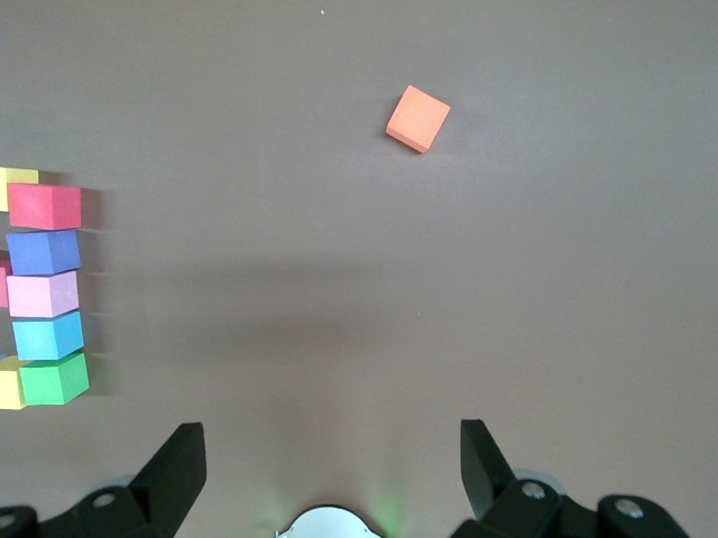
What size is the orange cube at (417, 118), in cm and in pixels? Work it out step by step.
True span ≈ 6.6 cm
Edge pixels: (404, 142), (430, 95)
Apparent span = √((430 − 404)² + (142 − 95)²) = 54 px
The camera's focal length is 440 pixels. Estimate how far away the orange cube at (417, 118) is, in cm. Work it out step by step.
Distance = focal length × true span ÷ apparent span = 440 × 6.6 ÷ 54 = 53.8 cm
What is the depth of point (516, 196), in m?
0.630
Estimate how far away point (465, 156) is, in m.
0.623
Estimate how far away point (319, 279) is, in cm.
66.3
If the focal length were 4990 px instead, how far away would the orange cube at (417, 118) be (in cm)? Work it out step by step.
Distance = focal length × true span ÷ apparent span = 4990 × 6.6 ÷ 54 = 609.9 cm
